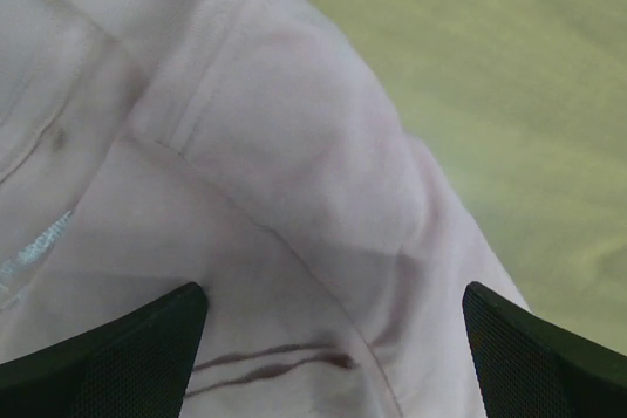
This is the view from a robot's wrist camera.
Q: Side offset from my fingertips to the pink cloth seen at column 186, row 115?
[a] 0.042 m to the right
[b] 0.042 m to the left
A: b
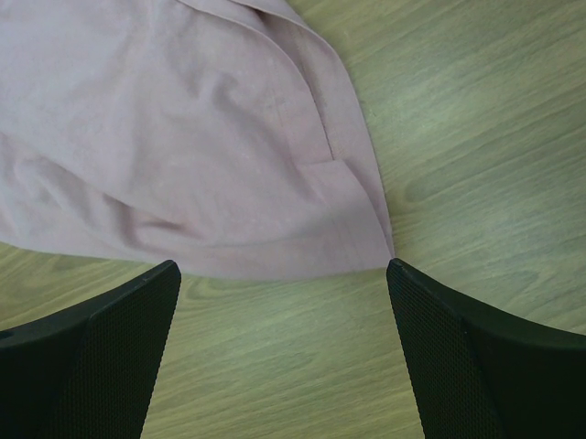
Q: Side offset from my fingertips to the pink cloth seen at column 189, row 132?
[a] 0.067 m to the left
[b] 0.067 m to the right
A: a
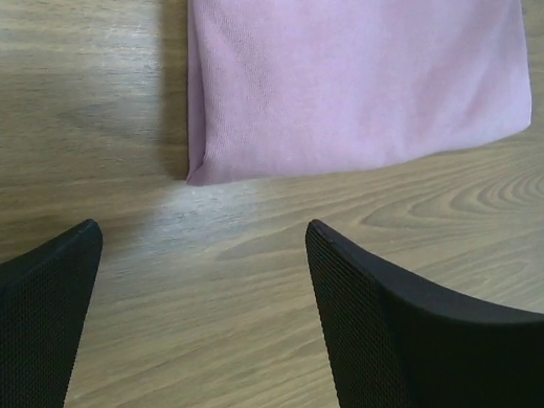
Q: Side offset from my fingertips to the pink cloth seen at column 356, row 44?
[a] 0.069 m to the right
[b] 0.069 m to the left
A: a
